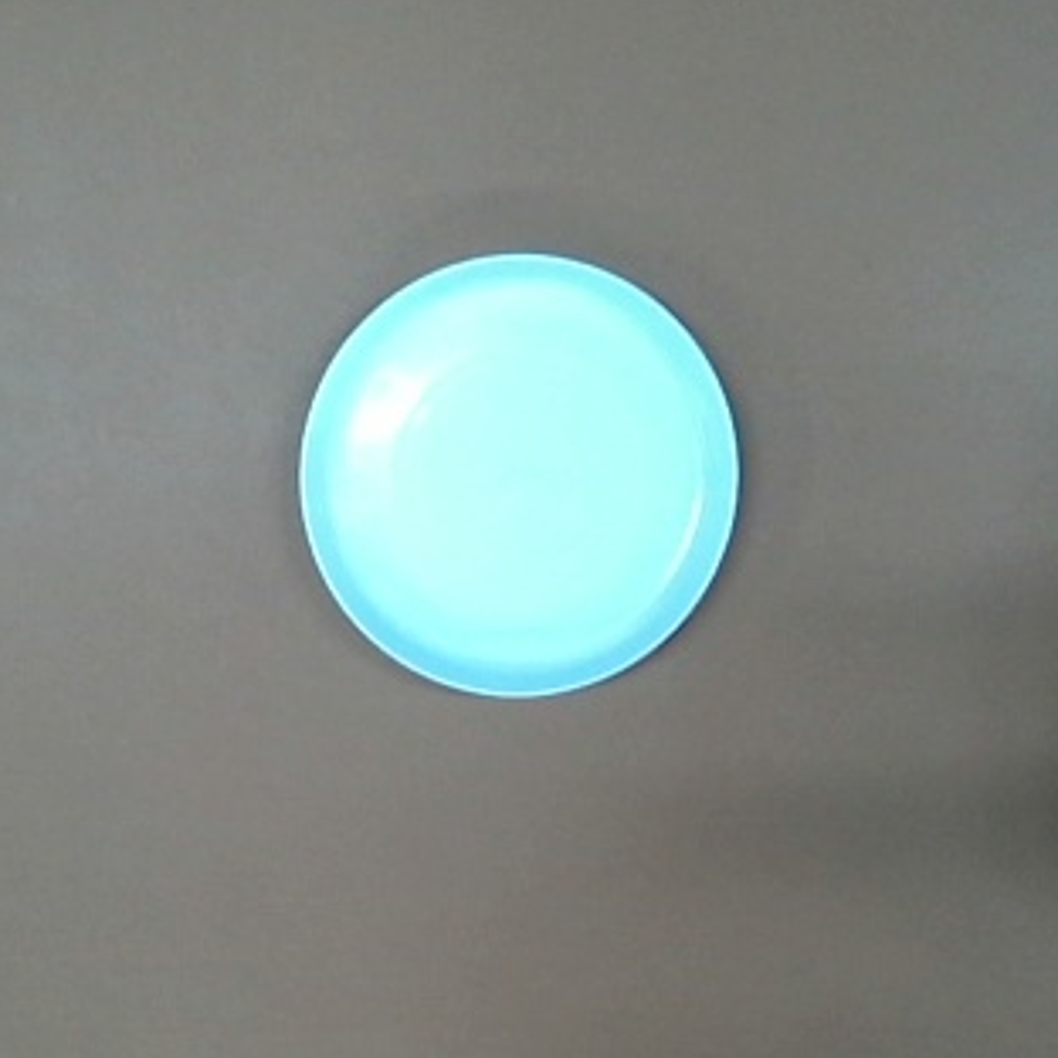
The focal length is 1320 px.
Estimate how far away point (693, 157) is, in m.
0.547
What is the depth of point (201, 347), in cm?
57.6
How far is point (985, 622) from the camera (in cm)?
57.0
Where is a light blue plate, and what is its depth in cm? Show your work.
Position in the image: (520, 473)
Endpoints: (421, 280), (617, 671)
Span in pixels = sqrt((617 - 421)^2 + (671 - 280)^2) = 437 px
Actual span ≈ 18.5 cm
Depth = focal length * actual span / span in pixels = 1320 * 18.5 / 437 = 55.9 cm
